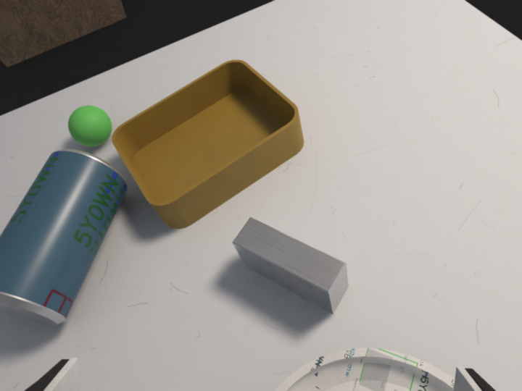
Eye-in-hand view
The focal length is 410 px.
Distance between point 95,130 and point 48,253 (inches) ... 6 in
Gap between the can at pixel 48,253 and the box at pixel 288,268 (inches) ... 4 in
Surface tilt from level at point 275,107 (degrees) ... 89°
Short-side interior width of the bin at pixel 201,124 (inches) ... 4 in
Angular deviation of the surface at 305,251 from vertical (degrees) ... 90°
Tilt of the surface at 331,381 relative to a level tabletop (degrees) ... 26°
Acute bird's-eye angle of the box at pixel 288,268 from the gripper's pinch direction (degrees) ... 32°
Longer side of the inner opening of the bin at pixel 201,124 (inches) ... 5 in
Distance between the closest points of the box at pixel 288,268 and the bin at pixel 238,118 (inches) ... 2 in
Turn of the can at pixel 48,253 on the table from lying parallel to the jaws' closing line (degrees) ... 78°
